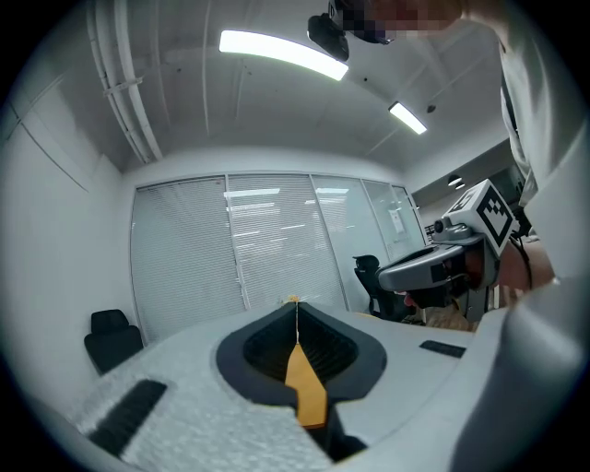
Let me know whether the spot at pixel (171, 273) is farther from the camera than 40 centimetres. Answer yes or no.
Yes.
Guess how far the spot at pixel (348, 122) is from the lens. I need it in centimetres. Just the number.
207.8
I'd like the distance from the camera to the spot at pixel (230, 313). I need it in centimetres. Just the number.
108.7
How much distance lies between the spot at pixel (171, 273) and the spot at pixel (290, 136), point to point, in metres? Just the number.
2.229
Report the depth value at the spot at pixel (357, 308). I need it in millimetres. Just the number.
1537
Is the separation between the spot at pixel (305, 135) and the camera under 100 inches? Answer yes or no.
Yes.
